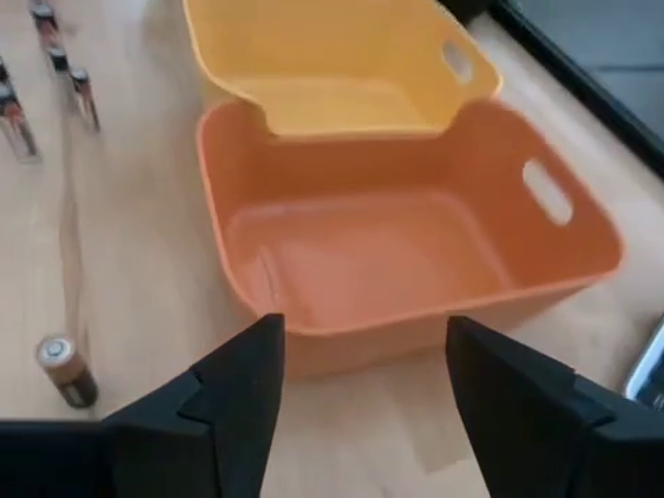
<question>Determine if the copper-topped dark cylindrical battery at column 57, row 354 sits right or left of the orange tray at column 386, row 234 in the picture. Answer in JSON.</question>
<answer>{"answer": "left"}</answer>
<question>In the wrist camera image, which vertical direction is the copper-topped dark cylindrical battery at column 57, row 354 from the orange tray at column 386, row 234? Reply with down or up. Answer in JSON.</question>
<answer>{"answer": "down"}</answer>
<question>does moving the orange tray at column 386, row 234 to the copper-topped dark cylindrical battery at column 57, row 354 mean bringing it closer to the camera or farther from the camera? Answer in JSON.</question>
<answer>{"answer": "closer"}</answer>
